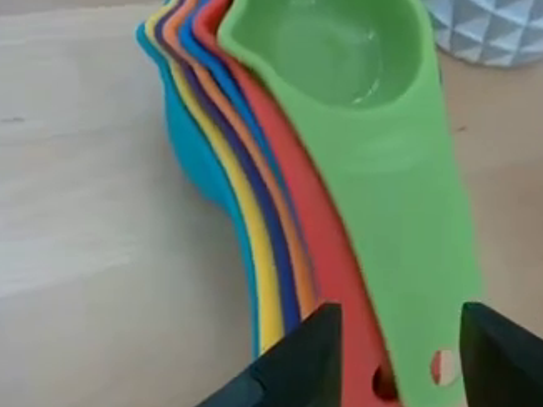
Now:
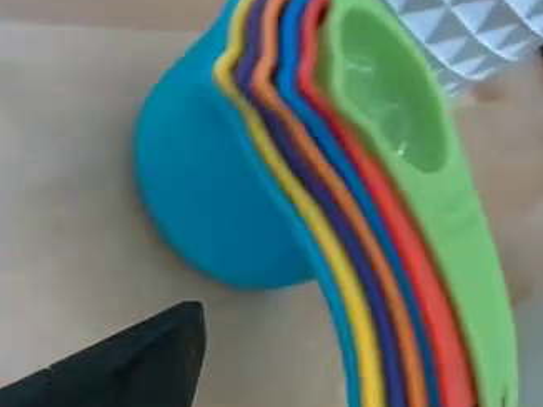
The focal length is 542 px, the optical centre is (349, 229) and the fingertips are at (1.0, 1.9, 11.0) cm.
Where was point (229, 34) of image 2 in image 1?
out of view
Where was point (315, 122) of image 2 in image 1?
[213, 64]
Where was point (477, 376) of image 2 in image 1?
[380, 328]
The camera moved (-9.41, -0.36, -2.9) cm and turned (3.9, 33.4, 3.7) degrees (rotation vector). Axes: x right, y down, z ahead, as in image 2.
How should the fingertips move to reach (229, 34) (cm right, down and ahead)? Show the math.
Same point in image 1: out of view, so can't triangulate
Depth ≈ 12.6 cm
Right of the camera = (x - centre x) * depth / focal length = (229 - 349) * 12.6 / 542 = -2.8 cm
Down from the camera = (y - centre y) * depth / focal length = (34 - 229) * 12.6 / 542 = -4.5 cm
Offset = (right, down, depth) - fingertips = (-2.8, -4.5, 12.6) - (1.0, 1.9, 11.0) = (-3.8, -6.4, 1.6) cm
Between the fingers? no
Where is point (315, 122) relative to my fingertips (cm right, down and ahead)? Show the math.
Same point in image 1: (213, 64)
Lens distortion: small
Without the rotation = (213, 64) rotated by (-3.9, -33.4, -3.7) degrees = (-249, 68)
Parallax in x = -249 - 315 = -564 px
Pixels from centre = -249 - 349 = -598 px
Depth = (focal length * move right - pixels from centre * move ahead) / parallax = (542 * (-9.41) - (-598) * (-2.9)) / (-564) = (-5100.22 - 1734.2) / (-564) = -6834.42 / (-564) = 12.1 cm
Right of the camera = (x - centre x) * depth / focal length = (315 - 349) * 12.1 / 542 = -0.8 cm
Down from the camera = (y - centre y) * depth / focal length = (122 - 229) * 12.1 / 542 = -2.4 cm
Offset = (right, down, depth) - fingertips = (-0.8, -2.4, 12.1) - (1.0, 1.9, 11.0) = (-1.8, -4.3, 1.1) cm
Between the fingers? no
